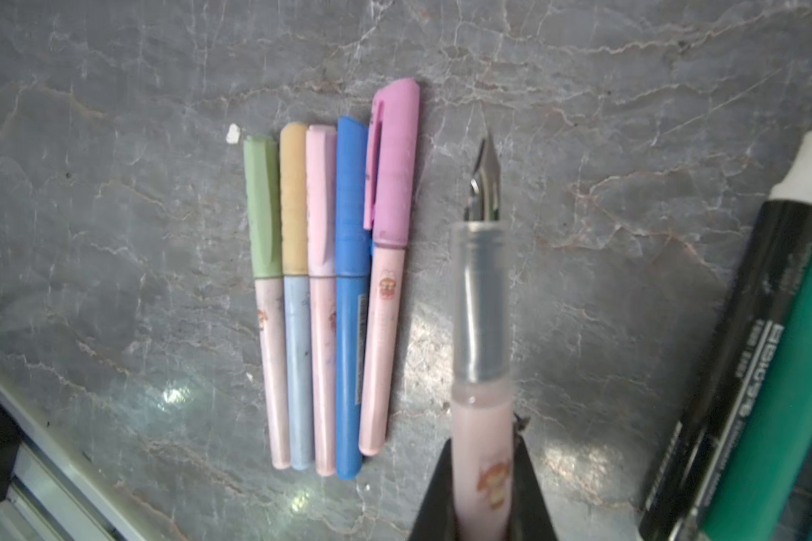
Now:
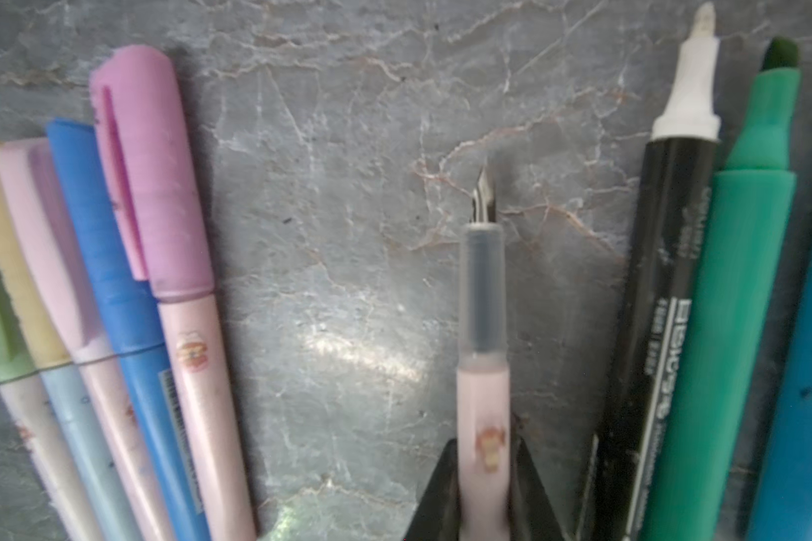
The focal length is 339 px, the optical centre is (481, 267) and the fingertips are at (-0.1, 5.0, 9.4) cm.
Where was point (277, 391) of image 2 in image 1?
[428, 330]
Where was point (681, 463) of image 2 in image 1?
[755, 458]
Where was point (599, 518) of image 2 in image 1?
[672, 489]
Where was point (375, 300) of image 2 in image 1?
[517, 278]
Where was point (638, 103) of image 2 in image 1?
[760, 170]
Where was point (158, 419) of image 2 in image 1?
[349, 327]
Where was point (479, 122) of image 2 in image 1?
[627, 164]
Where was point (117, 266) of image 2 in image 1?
[354, 216]
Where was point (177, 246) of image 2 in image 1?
[397, 211]
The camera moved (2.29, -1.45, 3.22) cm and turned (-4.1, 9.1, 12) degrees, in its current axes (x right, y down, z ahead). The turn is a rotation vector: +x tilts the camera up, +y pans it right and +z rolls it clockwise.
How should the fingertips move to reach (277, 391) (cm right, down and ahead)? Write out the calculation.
Match in image 1: (428, 330)
Lens distortion: small
With the camera's turn undone = (428, 330) rotated by (4.1, -9.1, -12) degrees = (385, 323)
Disparity in x = 385 - 277 = 108 px
Pixels from centre = 385 - 481 = -96 px
Depth = (focal length * move right - pixels from centre * move ahead) / disparity = (339 * 2.29 - (-96) * 3.22) / 108 = (776.31 - (-309.12)) / 108 = 1085.43 / 108 = 10.1 cm
Right of the camera: about -6.2 cm
Down from the camera: about 3.4 cm
Offset = (right, down, depth) - fingertips = (-6.2, 3.4, 10.1) - (-0.1, 5.0, 9.4) = (-6.1, -1.6, 0.7) cm
Between the fingers? no
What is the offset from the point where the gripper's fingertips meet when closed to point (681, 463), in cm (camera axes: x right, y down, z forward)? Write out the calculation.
Match in image 1: (755, 458)
Lens distortion: small
With the camera's turn undone = (755, 458) rotated by (4.1, -9.1, -12) degrees = (695, 362)
Disparity in y = 362 - 463 = -101 px
Pixels from centre = 362 - 267 = 95 px
Depth = (focal length * move down - pixels from centre * move ahead) / disparity = (339 * (-1.45) - 95 * 3.22) / (-101) = (-491.55 - 305.9) / (-101) = -797.45 / (-101) = 7.9 cm
Right of the camera: about 4.7 cm
Down from the camera: about 4.3 cm
Offset = (right, down, depth) - fingertips = (4.7, 4.3, 7.9) - (-0.1, 5.0, 9.4) = (4.8, -0.7, -1.5) cm
Between the fingers? maybe
